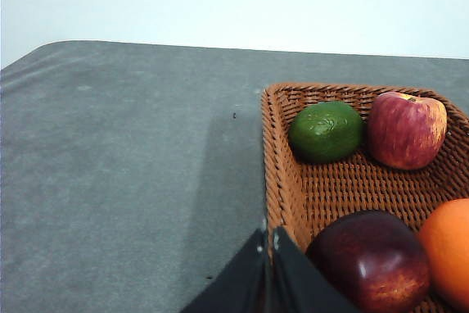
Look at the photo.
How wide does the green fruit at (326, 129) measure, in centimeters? 7.1 centimeters wide.
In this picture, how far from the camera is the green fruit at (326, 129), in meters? It's 0.336 meters away.
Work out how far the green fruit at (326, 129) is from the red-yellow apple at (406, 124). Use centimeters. Somewhere around 7.0 centimeters.
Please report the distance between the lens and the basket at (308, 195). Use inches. Depth: 12.8 inches.
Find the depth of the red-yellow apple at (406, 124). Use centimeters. 32.8 centimeters from the camera.
